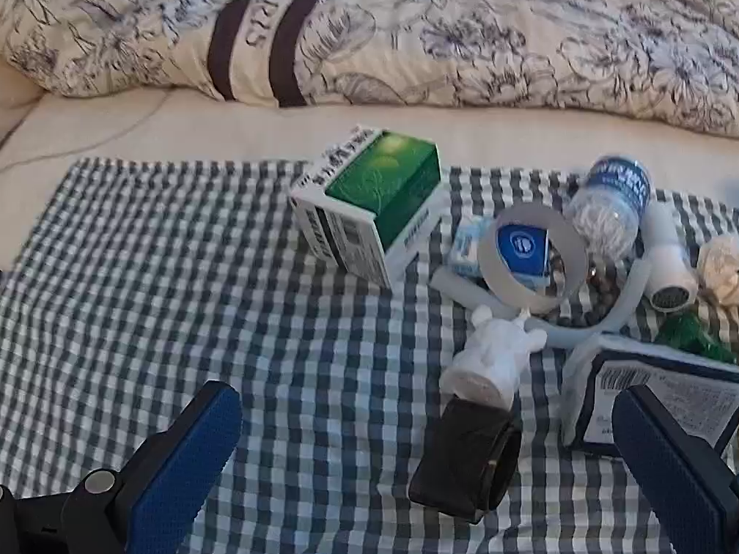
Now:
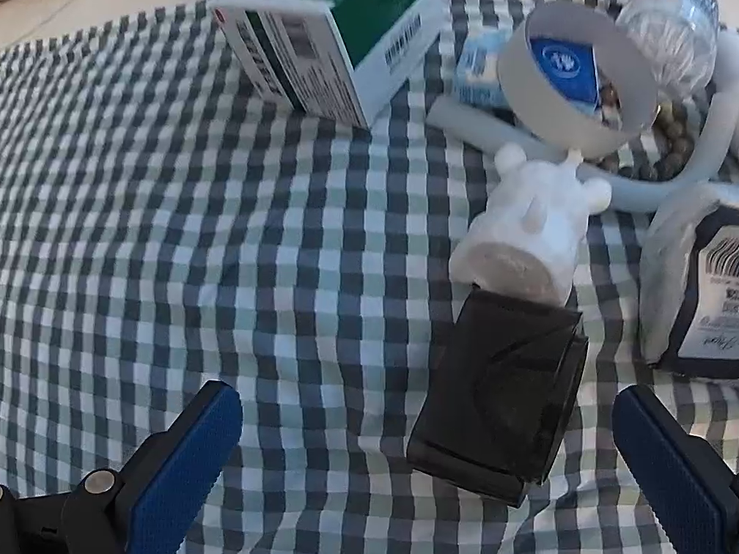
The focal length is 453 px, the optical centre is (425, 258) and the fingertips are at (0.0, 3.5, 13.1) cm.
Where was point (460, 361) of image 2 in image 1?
[441, 440]
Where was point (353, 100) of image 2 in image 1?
[382, 272]
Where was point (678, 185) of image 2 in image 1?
[591, 331]
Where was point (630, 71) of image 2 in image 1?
[571, 249]
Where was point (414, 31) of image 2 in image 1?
[424, 219]
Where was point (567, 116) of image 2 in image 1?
[518, 290]
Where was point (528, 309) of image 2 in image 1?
[486, 410]
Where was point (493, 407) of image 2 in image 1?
[461, 464]
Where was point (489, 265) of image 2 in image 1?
[462, 384]
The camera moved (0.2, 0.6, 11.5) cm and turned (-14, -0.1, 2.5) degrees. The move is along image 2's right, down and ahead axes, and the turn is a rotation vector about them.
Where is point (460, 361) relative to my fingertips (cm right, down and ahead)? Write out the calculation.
Same point in image 1: (441, 440)
Lens distortion: too large to triangulate
Estimated depth ≈ 14.9 cm
Right of the camera = (x - centre x) × depth / focal length = (460 - 425) × 14.9 / 453 = 1.2 cm
Down from the camera = (y - centre y) × depth / focal length = (361 - 258) × 14.9 / 453 = 3.4 cm
From the fingertips = (right, down, depth) - fingertips = (1.2, 3.4, 14.9) - (0.0, 3.5, 13.1) = (1.2, -0.1, 1.8) cm
Between the fingers? no
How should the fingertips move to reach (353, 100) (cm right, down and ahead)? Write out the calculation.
Same point in image 1: (382, 272)
Lens distortion: too large to triangulate
Estimated depth ≈ 19.8 cm
Right of the camera ≈ -3.3 cm
Down from the camera ≈ -7.3 cm
From the fingertips = (right, down, depth) - fingertips = (-3.3, -7.3, 19.8) - (0.0, 3.5, 13.1) = (-3.3, -10.8, 6.7) cm
Between the fingers? no
